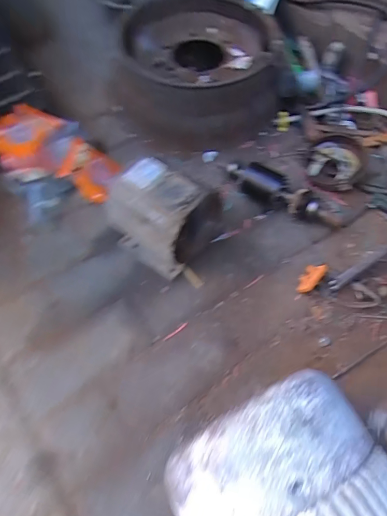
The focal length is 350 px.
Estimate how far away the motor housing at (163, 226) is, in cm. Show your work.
Opposite edges: (120, 172), (203, 249)
Real size ≈ 22.3 cm
Size in pixels = sqrt((203 - 120)^2 + (249 - 172)^2) = 113 px
Depth = focal length * real size / size in pixels = 350 * 22.3 / 113 = 69.1 cm
